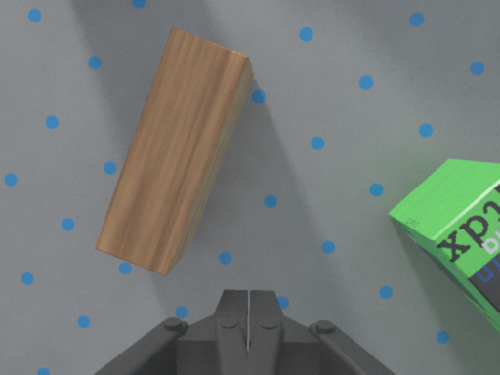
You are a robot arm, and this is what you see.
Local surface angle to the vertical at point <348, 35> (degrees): 90 degrees
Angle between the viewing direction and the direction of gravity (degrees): 6 degrees
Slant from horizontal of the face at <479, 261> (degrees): 0 degrees
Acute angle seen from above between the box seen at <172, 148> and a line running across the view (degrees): 69 degrees
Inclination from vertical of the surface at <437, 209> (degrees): 0 degrees
